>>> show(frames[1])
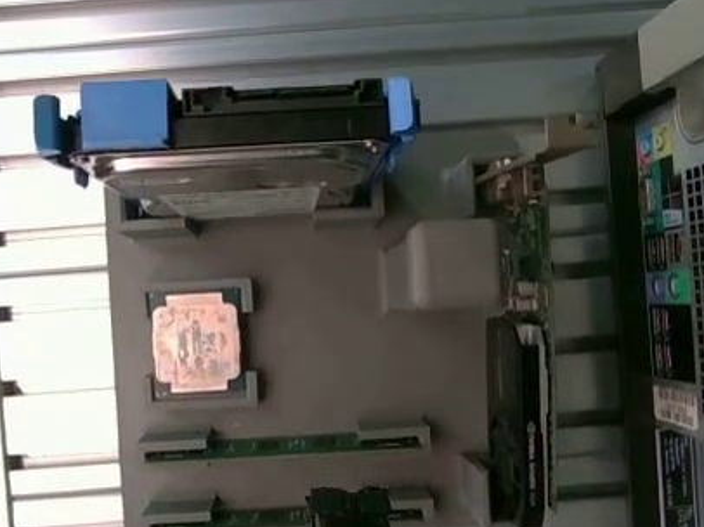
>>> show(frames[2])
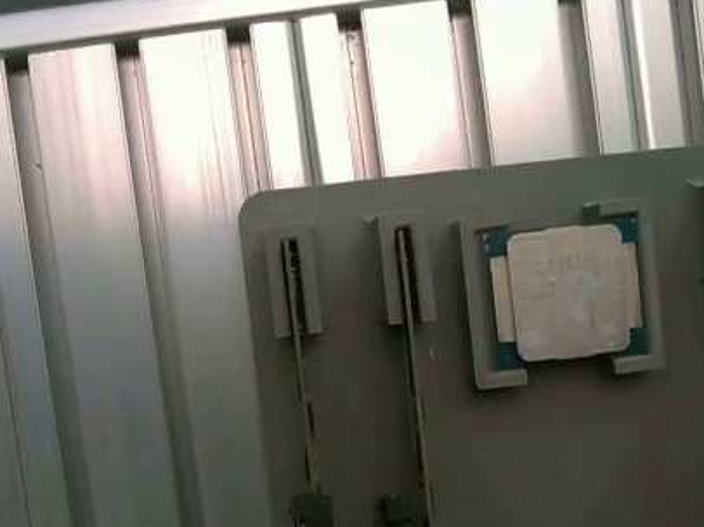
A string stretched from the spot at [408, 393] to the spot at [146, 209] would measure 11 centimeters.
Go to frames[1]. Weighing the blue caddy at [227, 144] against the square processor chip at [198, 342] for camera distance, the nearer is the blue caddy.
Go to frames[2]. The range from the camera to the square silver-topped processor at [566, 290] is 23 centimeters.
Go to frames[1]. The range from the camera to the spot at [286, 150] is 21 centimeters.
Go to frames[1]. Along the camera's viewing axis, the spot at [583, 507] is 37 centimeters out.
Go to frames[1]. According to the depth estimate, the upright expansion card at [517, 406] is 29 centimeters from the camera.
